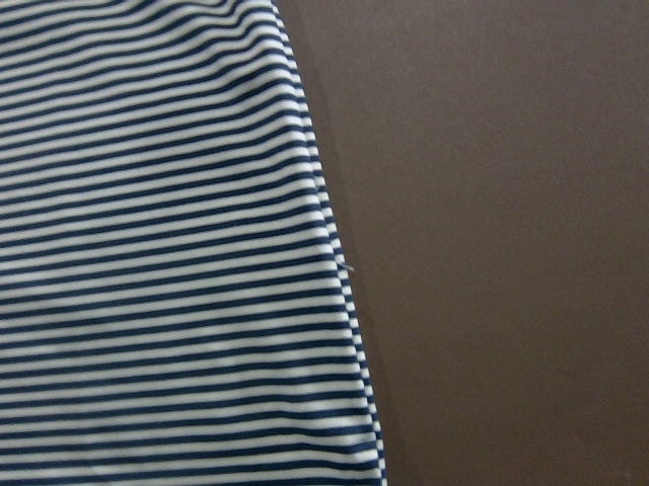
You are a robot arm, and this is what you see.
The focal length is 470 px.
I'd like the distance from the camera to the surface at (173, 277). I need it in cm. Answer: approx. 18.9 centimeters
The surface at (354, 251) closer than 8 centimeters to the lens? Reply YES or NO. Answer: NO
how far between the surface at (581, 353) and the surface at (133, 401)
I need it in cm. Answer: approx. 17.0 centimeters
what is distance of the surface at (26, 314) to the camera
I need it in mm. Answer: approx. 198 millimeters
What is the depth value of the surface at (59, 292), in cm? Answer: approx. 19.6 centimeters
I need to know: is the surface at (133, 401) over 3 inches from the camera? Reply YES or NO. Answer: YES
